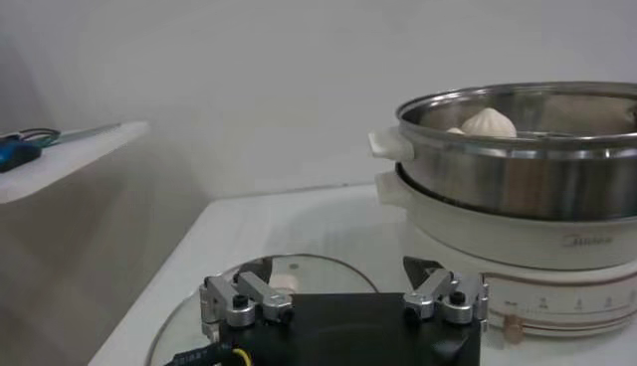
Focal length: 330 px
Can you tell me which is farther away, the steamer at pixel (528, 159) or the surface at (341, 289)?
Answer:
The surface at (341, 289).
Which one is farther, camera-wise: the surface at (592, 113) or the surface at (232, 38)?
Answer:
The surface at (232, 38).
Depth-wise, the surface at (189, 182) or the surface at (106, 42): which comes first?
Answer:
The surface at (106, 42).
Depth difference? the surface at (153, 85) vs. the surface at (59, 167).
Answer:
26.8 centimeters.
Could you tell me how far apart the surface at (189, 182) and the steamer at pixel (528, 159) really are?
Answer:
68.8 centimeters.
